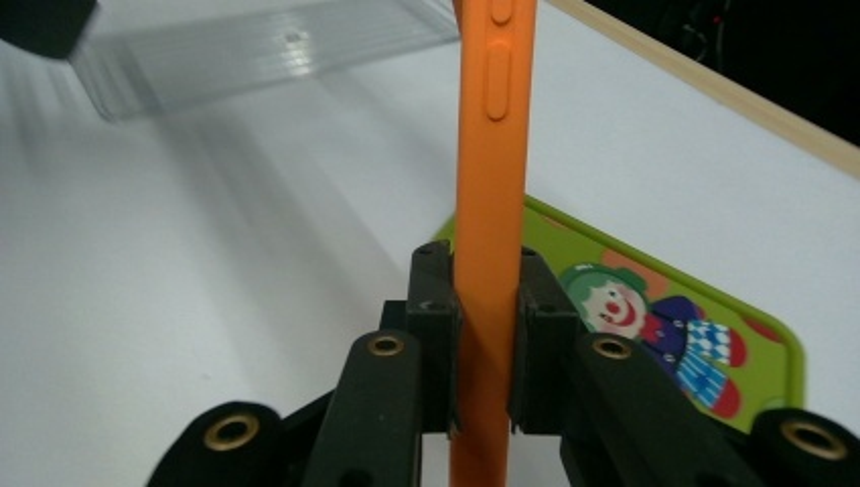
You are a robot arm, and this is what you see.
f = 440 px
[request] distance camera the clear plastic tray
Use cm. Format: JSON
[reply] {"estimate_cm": 26.0}
